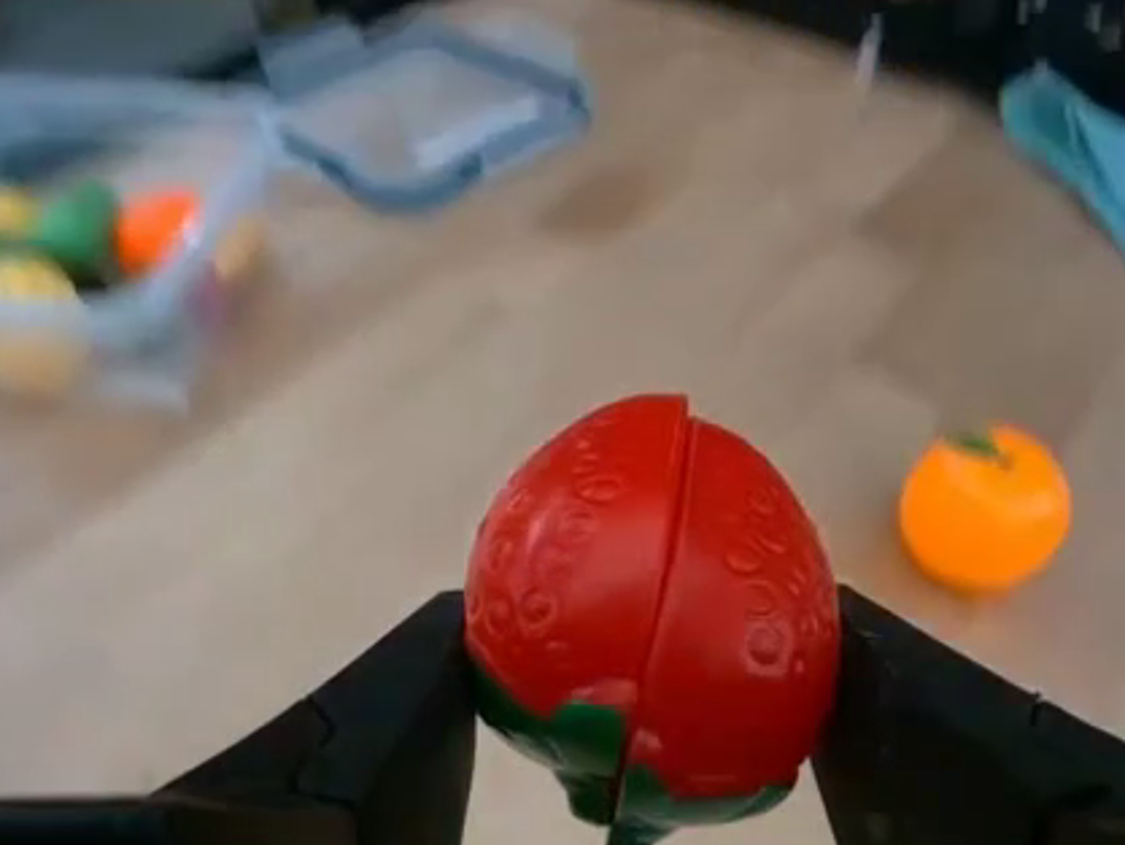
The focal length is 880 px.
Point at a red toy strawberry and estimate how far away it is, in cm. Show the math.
Pixel: (651, 614)
Endpoints: (516, 473), (797, 772)
Size in pixels = √((797 − 516)² + (772 − 473)²) = 410 px
True size ≈ 4.0 cm
Depth = focal length × true size ÷ size in pixels = 880 × 4.0 ÷ 410 = 8.6 cm
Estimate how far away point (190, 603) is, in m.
0.305
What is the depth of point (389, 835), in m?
0.066
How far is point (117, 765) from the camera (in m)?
0.266
